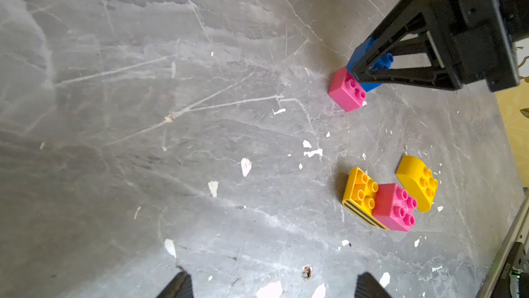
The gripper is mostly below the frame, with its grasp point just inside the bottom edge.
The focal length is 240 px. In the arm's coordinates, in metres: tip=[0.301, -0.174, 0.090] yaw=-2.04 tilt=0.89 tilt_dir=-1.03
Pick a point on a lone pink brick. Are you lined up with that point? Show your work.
Lone pink brick: pixel (346, 90)
Going straight down, the gripper lands at: (204, 257)
Error right in the picture ≈ 0.124 m
Error up in the picture ≈ 0.134 m
Picture right, in the arm's axes = (cos(yaw), sin(yaw)) = (cos(-2.04), sin(-2.04)) = (-0.452, -0.892)
Picture up, in the arm's axes = (-sin(yaw), cos(yaw)) = (0.892, -0.452)
Move = error right × picture right + error up × picture up = 0.124 × (-0.452, -0.892) + 0.134 × (0.892, -0.452) = (0.063, -0.171) m
Goal = tip + move = (0.301, -0.174) + (0.063, -0.171) = (0.364, -0.345) m
Distance to move = √(0.063² + (-0.171)²) = 0.182 m
Lined up (within 0.02 m)? 0.182 ≥ 0.02, so no
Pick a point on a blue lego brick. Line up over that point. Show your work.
Blue lego brick: pixel (359, 52)
Going straight down, the gripper lands at: (204, 257)
Error right in the picture ≈ 0.119 m
Error up in the picture ≈ 0.159 m
Picture right, in the arm's axes = (cos(yaw), sin(yaw)) = (cos(-2.04), sin(-2.04)) = (-0.452, -0.892)
Picture up, in the arm's axes = (-sin(yaw), cos(yaw)) = (0.892, -0.452)
Move = error right × picture right + error up × picture up = 0.119 × (-0.452, -0.892) + 0.159 × (0.892, -0.452) = (0.088, -0.178) m
Goal = tip + move = (0.301, -0.174) + (0.088, -0.178) = (0.389, -0.352) m
Distance to move = √(0.088² + (-0.178)²) = 0.199 m
Lined up before moving (within 0.02 m)? 0.199 ≥ 0.02, so no
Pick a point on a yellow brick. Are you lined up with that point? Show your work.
Yellow brick: pixel (359, 190)
Going straight down, the gripper lands at: (204, 257)
Error right in the picture ≈ 0.129 m
Error up in the picture ≈ 0.044 m
Picture right, in the arm's axes = (cos(yaw), sin(yaw)) = (cos(-2.04), sin(-2.04)) = (-0.452, -0.892)
Picture up, in the arm's axes = (-sin(yaw), cos(yaw)) = (0.892, -0.452)
Move = error right × picture right + error up × picture up = 0.129 × (-0.452, -0.892) + 0.044 × (0.892, -0.452) = (-0.019, -0.135) m
Goal = tip + move = (0.301, -0.174) + (-0.019, -0.135) = (0.282, -0.309) m
Distance to move = √((-0.019)² + (-0.135)²) = 0.136 m
Lined up (within 0.02 m)? 0.136 ≥ 0.02, so no
